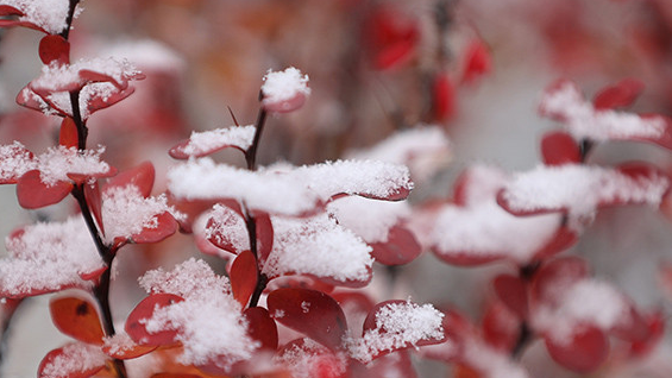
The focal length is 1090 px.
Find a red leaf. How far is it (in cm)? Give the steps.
Pixel: (309, 314)
Edge pixels: (270, 294), (345, 333)
Span in the image = √((345 − 270)² + (333 − 294)²) = 85 px
True span ≈ 1.6 cm
Depth = focal length × true span / span in the image = 1090 × 1.6 / 85 = 20.5 cm
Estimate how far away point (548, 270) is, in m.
0.259
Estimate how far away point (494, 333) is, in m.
0.280
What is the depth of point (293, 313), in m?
0.207
